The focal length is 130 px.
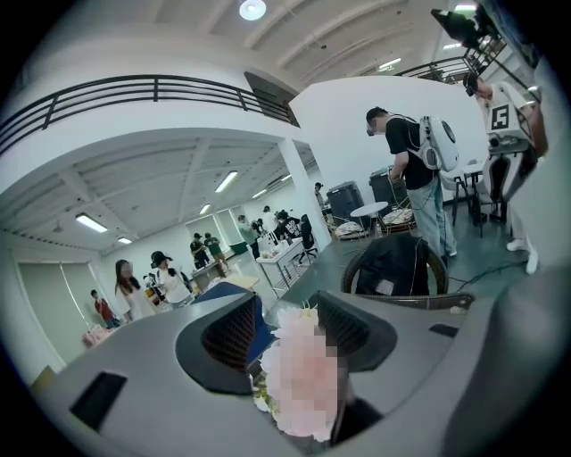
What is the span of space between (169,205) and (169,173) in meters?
1.930

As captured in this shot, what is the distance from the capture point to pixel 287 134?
2476mm

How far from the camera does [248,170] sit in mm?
3899

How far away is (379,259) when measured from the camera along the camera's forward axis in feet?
2.280

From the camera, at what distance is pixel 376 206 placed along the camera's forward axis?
1.523 m

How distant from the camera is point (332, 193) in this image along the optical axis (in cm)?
248.2

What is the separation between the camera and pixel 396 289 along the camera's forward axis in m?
0.553

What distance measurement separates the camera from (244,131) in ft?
5.589

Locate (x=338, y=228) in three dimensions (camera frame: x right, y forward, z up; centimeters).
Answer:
(76.6, 193.7, -2.3)

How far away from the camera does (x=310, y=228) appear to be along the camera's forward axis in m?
2.971

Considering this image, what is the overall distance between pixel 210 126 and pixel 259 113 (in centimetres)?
144.6

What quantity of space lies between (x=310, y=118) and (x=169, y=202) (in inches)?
175.43

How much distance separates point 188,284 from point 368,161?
396.3 centimetres

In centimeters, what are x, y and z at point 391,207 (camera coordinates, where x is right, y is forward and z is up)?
(176.1, 194.5, 33.8)

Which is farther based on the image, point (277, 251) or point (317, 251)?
point (317, 251)

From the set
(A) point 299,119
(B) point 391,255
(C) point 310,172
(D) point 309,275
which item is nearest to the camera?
(B) point 391,255

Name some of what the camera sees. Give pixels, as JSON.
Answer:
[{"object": "flowers", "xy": [299, 376]}]
